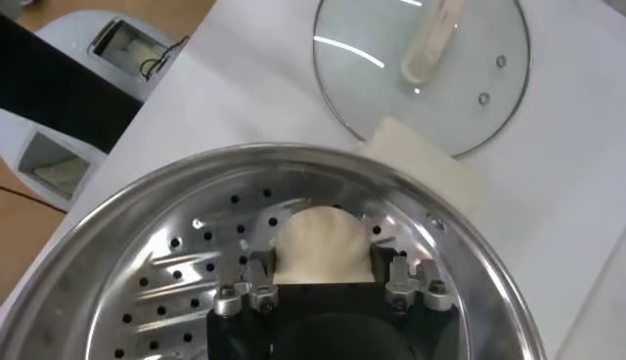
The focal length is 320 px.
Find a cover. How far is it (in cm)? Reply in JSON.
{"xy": [372, 78], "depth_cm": 40.7}
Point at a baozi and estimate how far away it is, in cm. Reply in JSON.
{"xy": [321, 240], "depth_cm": 22.2}
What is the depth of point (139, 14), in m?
1.013
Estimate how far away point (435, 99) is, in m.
0.411
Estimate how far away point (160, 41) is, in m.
0.923
